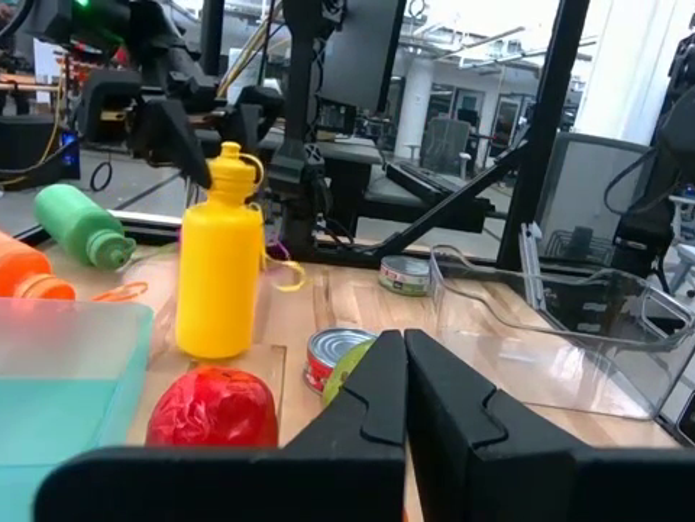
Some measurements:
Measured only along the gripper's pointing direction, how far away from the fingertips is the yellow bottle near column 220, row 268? 29 centimeters more.
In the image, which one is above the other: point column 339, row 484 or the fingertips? The fingertips appear above point column 339, row 484 in the image.
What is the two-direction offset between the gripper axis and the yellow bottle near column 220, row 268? Move the gripper 13 centimeters left and 9 centimeters down.
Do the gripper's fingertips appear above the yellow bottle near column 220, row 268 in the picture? No.
